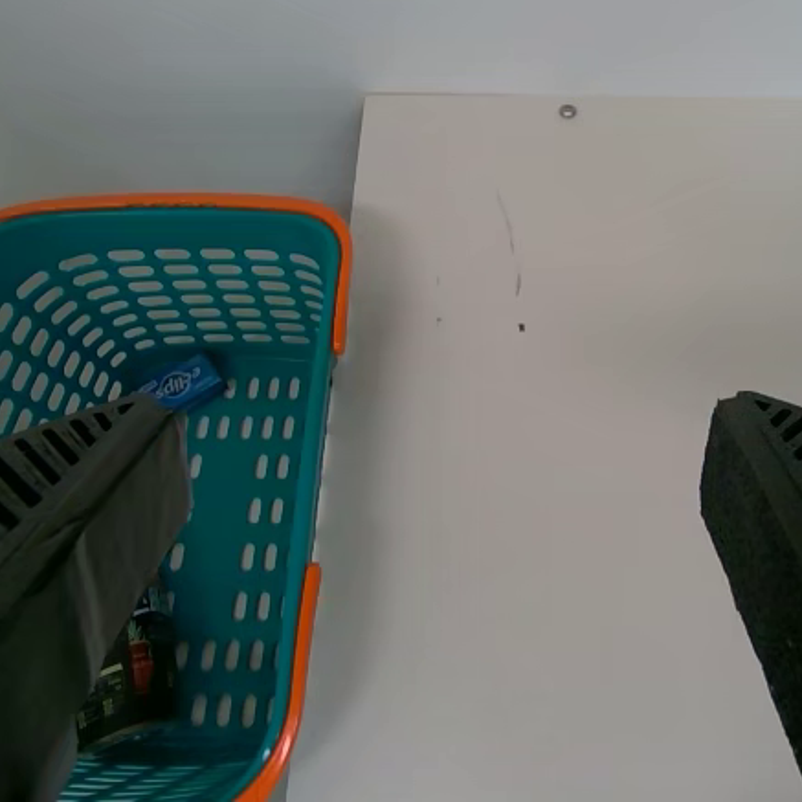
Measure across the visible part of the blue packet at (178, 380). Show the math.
True size ≈ 4.2 cm
Endpoints: (171, 365), (192, 408)
Size in the image = sqrt((192 - 171)^2 + (408 - 365)^2) = 48 px
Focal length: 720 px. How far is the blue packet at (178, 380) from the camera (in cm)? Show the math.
Depth = focal length * true size / size in the image = 720 * 4.2 / 48 = 63.0 cm
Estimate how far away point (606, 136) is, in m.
0.58
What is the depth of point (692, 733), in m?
0.39
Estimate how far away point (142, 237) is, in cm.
51.5
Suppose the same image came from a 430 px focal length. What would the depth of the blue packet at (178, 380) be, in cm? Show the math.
Depth = focal length * true size / size in the image = 430 * 4.2 / 48 = 37.6 cm
